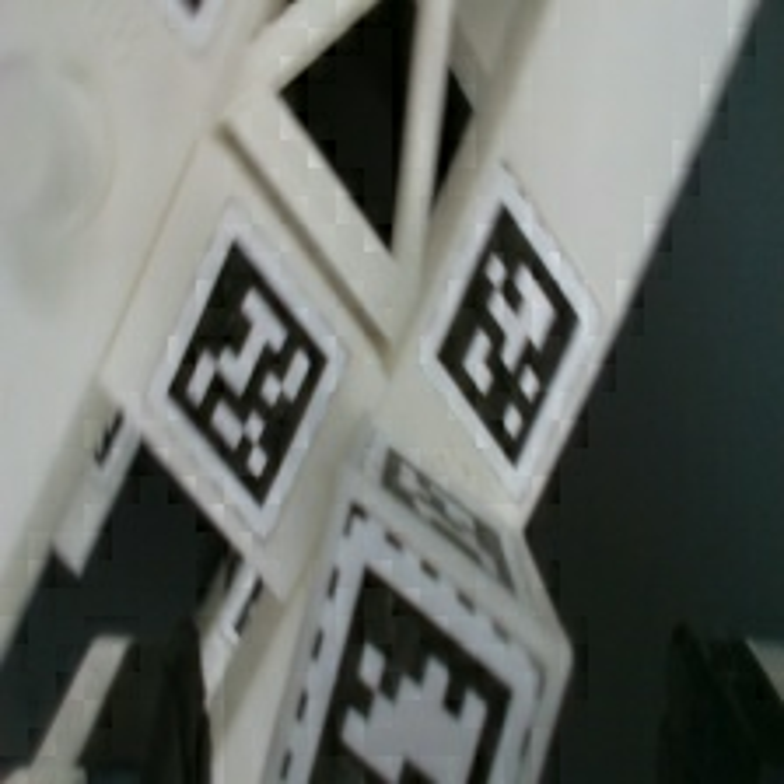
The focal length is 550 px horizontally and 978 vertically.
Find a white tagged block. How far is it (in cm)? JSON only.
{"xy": [421, 656], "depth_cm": 6.8}
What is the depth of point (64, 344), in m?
0.095
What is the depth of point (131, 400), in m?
0.097
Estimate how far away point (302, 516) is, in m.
0.104
